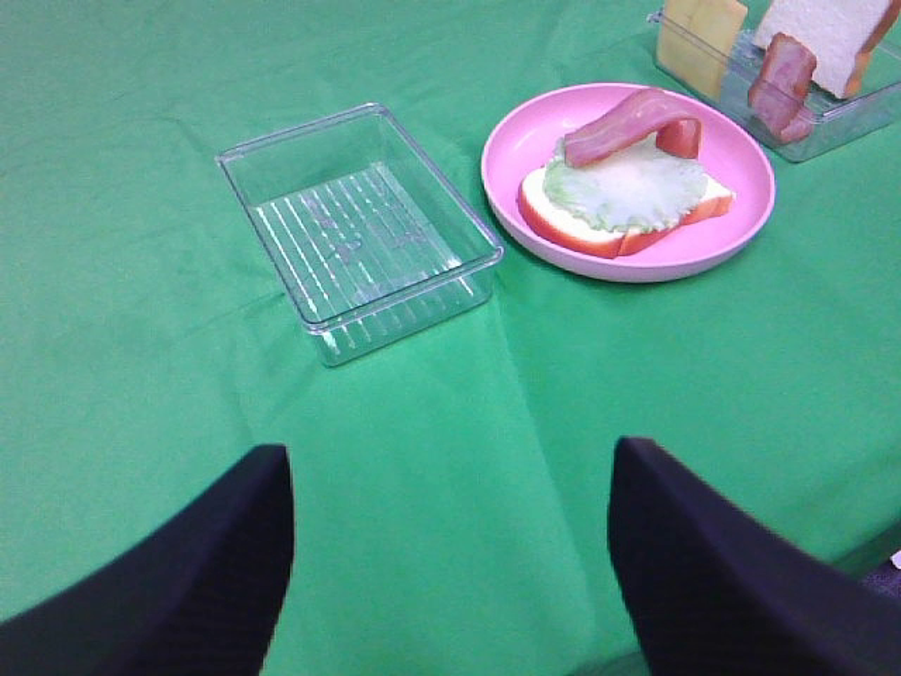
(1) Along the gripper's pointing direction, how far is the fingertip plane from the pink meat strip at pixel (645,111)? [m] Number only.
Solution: 0.420
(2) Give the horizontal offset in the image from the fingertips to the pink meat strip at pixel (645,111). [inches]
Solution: right by 5.9
